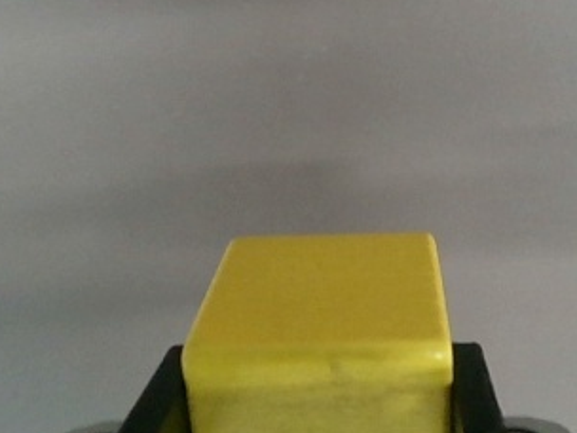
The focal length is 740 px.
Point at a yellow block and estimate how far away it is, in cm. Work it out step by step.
Position in the image: (319, 344)
Opposite edges: (189, 398), (449, 395)
Span in the image = √((449 - 189)² + (398 - 395)²) = 260 px
Physical span ≈ 4.7 cm
Distance from the camera = focal length × physical span / span in the image = 740 × 4.7 / 260 = 13.4 cm
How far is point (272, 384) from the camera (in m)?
0.132
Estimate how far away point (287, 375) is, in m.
0.132
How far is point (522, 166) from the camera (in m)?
0.257
